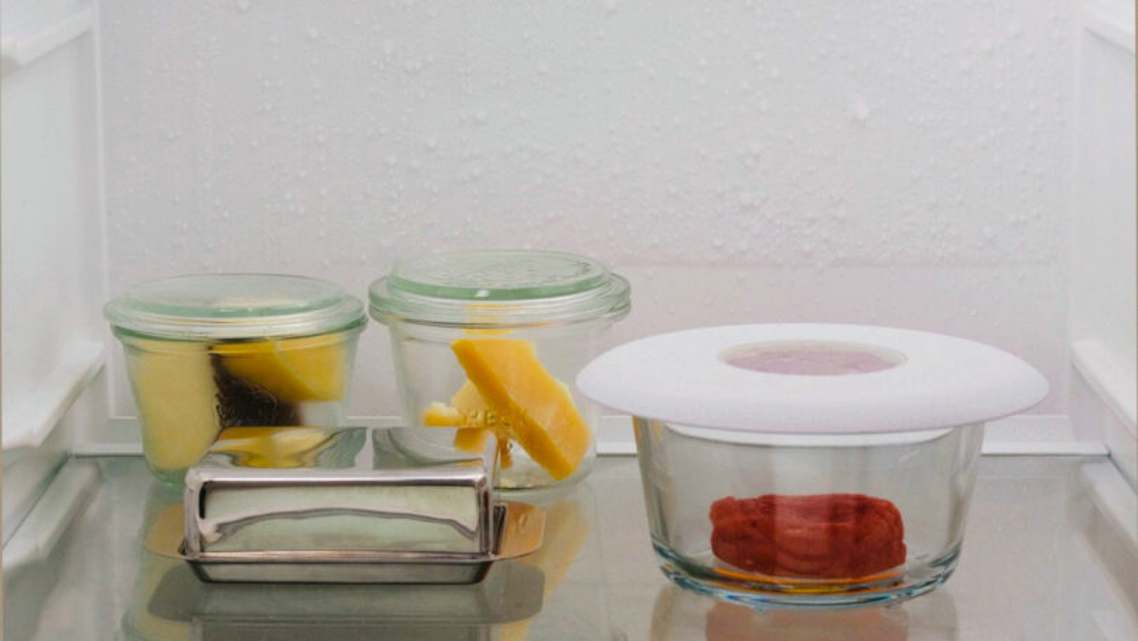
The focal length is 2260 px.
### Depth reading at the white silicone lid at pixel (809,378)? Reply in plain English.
The white silicone lid at pixel (809,378) sits about 82.9 centimeters away.

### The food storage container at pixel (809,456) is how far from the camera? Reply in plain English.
I'd estimate 84.1 centimeters.

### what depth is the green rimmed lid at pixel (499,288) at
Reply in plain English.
Somewhere near 95.1 centimeters.

